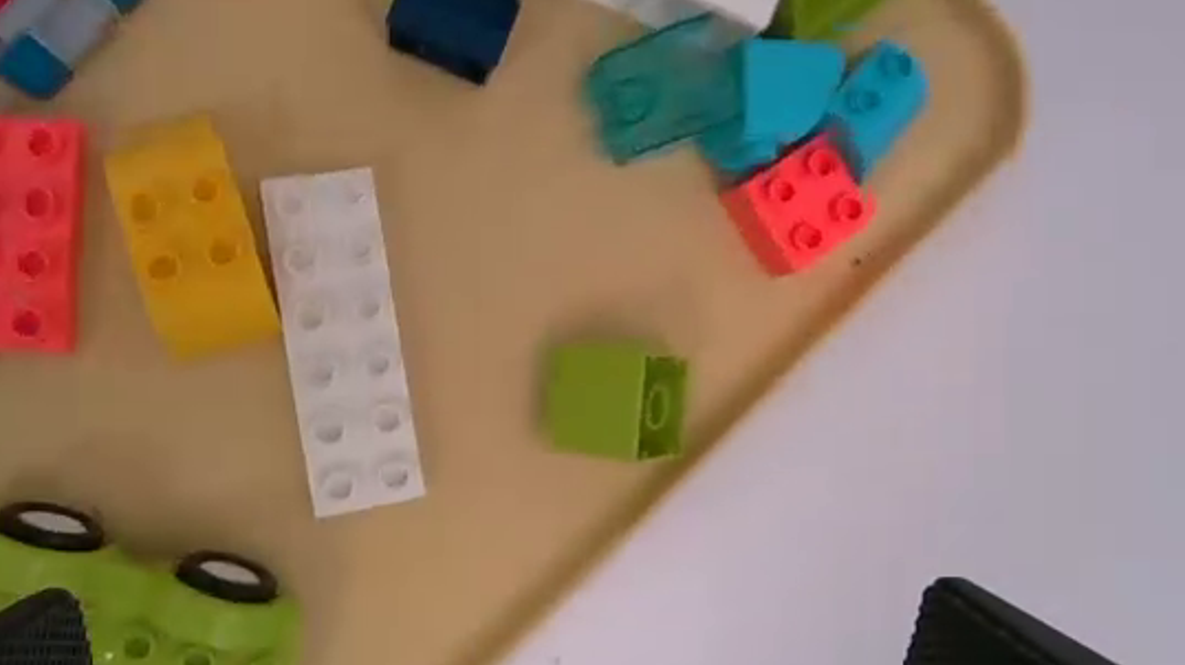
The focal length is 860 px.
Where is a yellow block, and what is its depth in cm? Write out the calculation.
Position in the image: (175, 190)
Opposite edges: (131, 255), (247, 219)
Apparent size = sqrt((247 - 131)**2 + (255 - 219)**2) = 121 px
True size ~ 3.3 cm
Depth = focal length * true size / apparent size = 860 * 3.3 / 121 = 23.5 cm
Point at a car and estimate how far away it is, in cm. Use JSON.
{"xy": [194, 637], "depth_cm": 22.5}
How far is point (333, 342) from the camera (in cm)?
25.3
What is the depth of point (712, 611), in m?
0.281
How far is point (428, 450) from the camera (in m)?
0.267
